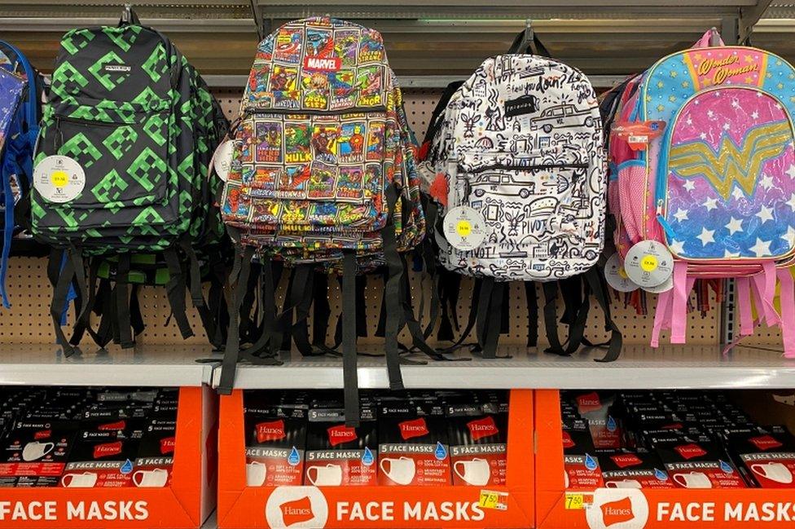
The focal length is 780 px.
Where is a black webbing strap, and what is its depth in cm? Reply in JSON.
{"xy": [392, 292], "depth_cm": 143.5}
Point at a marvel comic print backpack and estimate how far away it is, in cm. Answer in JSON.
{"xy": [321, 187], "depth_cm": 142.2}
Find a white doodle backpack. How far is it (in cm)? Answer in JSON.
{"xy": [524, 189], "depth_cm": 148.2}
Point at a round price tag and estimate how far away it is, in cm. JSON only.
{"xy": [59, 178], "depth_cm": 142.0}
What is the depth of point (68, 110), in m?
1.464
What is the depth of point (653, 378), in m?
1.430
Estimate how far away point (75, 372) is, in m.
1.422
